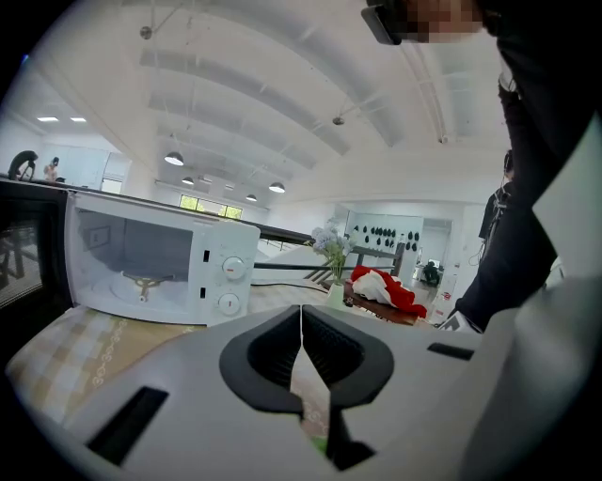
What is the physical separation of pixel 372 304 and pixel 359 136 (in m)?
3.69

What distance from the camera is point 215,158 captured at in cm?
426.6

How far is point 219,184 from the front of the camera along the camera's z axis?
5361mm

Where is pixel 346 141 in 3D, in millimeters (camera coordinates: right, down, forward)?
(1198, -2507, 3165)

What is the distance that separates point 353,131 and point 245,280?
379.8 centimetres

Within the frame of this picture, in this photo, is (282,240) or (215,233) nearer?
(215,233)

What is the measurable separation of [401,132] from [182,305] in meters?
3.98

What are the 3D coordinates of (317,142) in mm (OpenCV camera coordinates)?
(471, -2623, 3440)

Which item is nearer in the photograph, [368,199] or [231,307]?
[231,307]

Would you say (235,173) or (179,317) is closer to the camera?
(179,317)

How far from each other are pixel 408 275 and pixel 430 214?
1939 millimetres

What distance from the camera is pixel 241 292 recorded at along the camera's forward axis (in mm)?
263

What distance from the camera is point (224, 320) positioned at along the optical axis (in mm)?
250

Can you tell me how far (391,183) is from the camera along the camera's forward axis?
106.79 inches

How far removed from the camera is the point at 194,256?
234 millimetres

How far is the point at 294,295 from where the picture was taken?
0.58m

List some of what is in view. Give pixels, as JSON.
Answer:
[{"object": "microwave", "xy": [151, 267]}]

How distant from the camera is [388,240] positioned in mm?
4204
